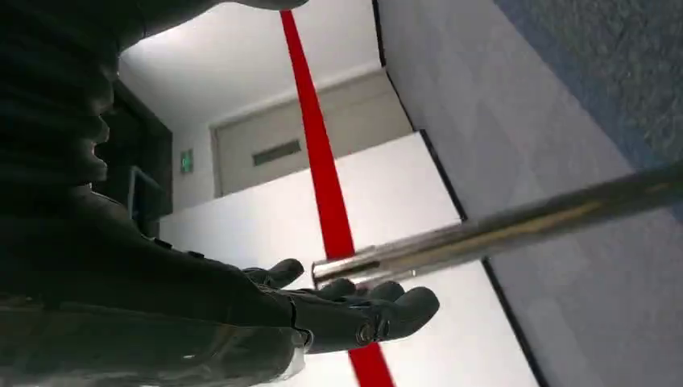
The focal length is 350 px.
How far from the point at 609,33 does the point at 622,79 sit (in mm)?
138

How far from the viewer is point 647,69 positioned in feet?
3.00

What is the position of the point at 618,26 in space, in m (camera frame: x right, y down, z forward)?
(0.769, -0.474, 0.961)

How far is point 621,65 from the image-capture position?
995 mm

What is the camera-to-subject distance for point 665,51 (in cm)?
85.5

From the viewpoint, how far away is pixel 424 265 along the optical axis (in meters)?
0.55

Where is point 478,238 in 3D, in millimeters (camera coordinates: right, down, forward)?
(217, 66, 551)

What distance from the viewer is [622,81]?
3.310 feet

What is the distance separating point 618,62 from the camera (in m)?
1.00

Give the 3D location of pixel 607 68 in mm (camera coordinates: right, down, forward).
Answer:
(807, -387, 1048)

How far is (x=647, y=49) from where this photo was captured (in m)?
0.90

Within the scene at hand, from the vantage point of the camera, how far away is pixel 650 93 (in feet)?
3.06

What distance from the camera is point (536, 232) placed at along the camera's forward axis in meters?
0.55
